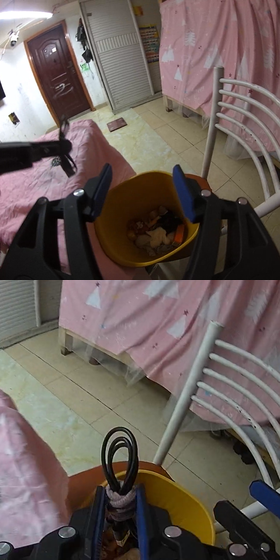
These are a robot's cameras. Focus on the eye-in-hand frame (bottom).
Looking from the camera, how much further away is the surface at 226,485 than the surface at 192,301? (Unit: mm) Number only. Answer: 171
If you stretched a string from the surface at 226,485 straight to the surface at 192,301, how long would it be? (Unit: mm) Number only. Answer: 1031
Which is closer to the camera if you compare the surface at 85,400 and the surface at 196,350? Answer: surface at 196,350
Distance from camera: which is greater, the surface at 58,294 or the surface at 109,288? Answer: surface at 58,294
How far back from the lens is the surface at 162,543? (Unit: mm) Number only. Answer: 72
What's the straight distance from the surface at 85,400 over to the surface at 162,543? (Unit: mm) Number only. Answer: 1349
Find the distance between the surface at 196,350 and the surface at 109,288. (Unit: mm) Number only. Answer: 653
